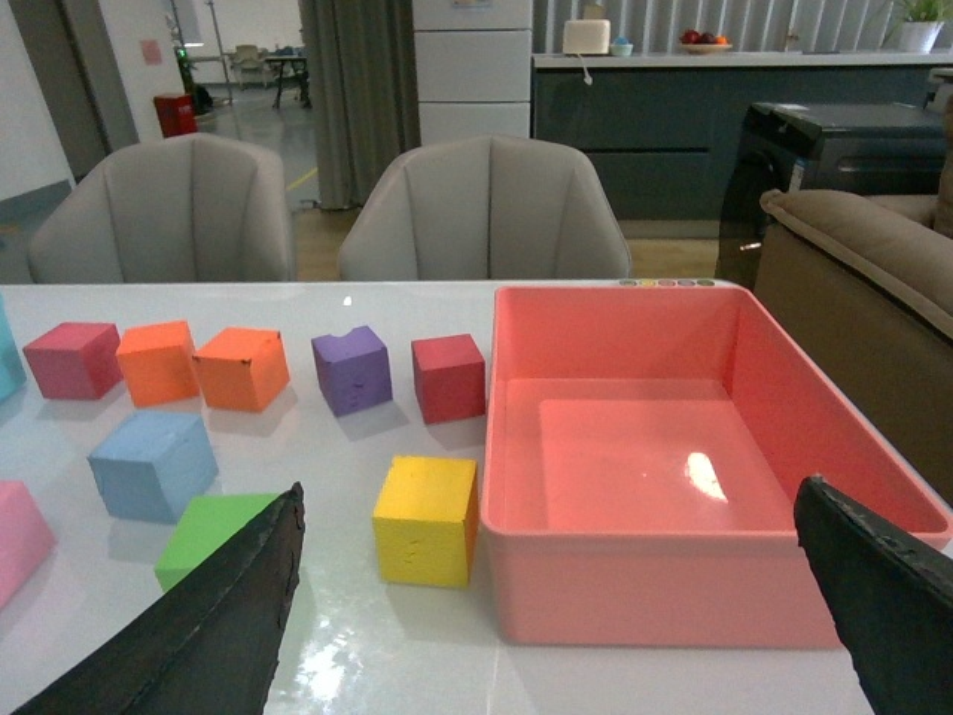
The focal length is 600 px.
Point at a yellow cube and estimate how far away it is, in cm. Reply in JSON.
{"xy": [425, 513], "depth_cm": 37.6}
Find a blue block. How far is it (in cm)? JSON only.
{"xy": [154, 462], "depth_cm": 42.4}
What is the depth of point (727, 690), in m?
0.338
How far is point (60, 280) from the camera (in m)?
1.008
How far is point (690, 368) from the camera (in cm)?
61.7
